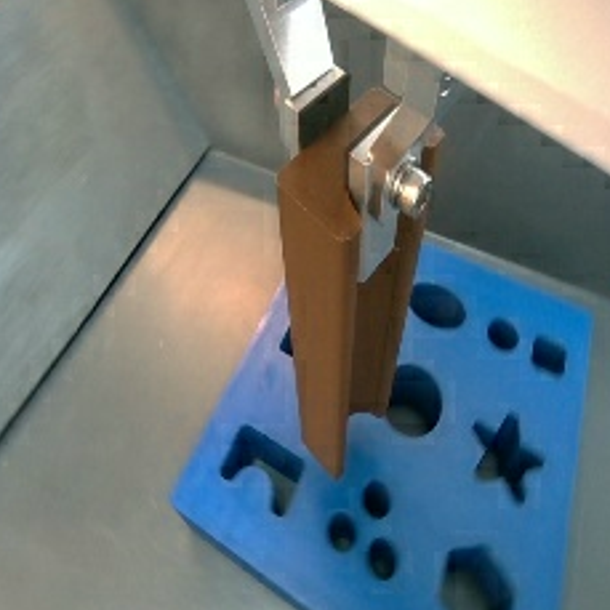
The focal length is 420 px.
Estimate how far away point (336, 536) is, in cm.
27.1
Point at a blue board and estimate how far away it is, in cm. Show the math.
Position in the image: (446, 528)
Endpoints: (208, 428), (573, 469)
Size in pixels = √((573 − 208)² + (469 − 428)²) = 367 px
True size ≈ 24.2 cm
Depth = focal length × true size ÷ size in pixels = 420 × 24.2 ÷ 367 = 27.7 cm
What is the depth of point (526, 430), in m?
0.28
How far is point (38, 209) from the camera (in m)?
0.38
